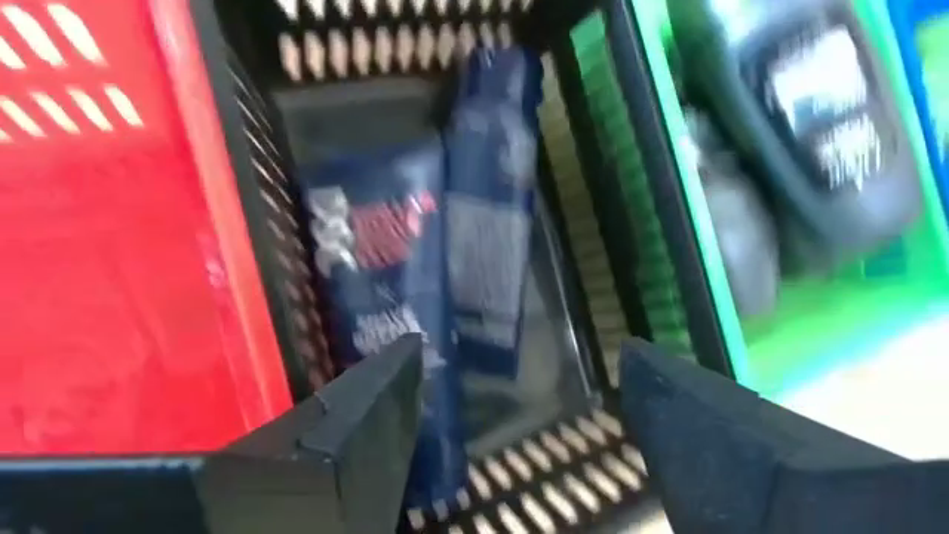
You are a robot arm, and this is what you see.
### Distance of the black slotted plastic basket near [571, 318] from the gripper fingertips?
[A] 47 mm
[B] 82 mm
B

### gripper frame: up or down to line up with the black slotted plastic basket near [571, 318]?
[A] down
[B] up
A

